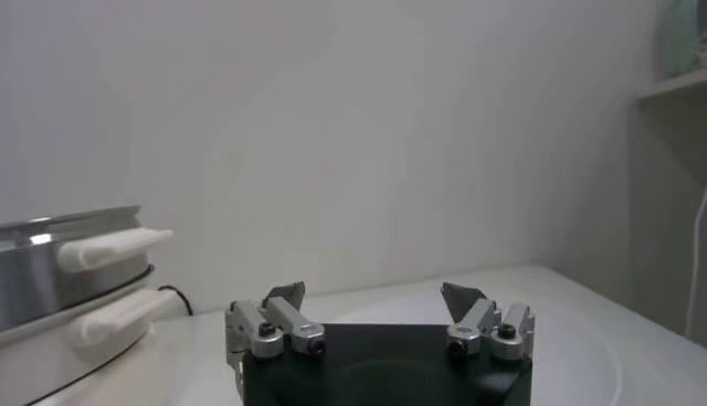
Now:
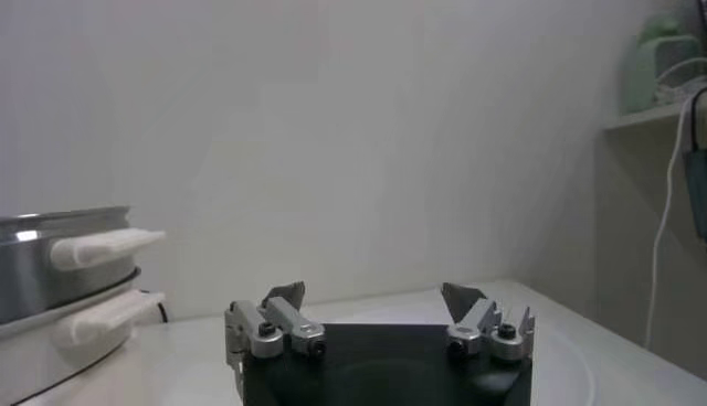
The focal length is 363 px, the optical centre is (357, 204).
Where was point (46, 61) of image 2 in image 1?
[64, 66]
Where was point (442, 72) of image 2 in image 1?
[456, 49]
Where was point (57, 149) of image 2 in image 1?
[80, 152]
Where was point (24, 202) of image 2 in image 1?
[55, 204]
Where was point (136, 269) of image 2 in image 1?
[149, 267]
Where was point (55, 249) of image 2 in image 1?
[62, 252]
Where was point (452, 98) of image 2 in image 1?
[468, 76]
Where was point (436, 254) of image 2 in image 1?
[457, 239]
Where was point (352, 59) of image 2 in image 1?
[361, 42]
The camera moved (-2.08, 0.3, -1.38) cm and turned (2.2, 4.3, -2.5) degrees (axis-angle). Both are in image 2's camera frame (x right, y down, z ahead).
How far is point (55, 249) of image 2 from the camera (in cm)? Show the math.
Match in image 1: (62, 252)
Lens distortion: small
Without the rotation = (62, 252) rotated by (-2.2, -4.3, 2.5) degrees = (10, 256)
Shift in x = 10 − 55 = -45 px
Pixels from centre = 10 − 357 = -347 px
Depth = (focal length × move right − pixels from centre × move ahead) / shift = (363 × (-2.08) − (-347) × (-1.38)) / (-45) = (-755.04 − 478.86) / (-45) = -1233.9 / (-45) = 27.4 cm
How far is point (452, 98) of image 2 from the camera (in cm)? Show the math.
Match in image 1: (468, 76)
Lens distortion: small
Without the rotation = (468, 76) rotated by (-2.2, -4.3, 2.5) degrees = (443, 98)
Shift in x = 443 − 452 = -9 px, too small to triangulate
Estimated depth ≈ 70.3 cm
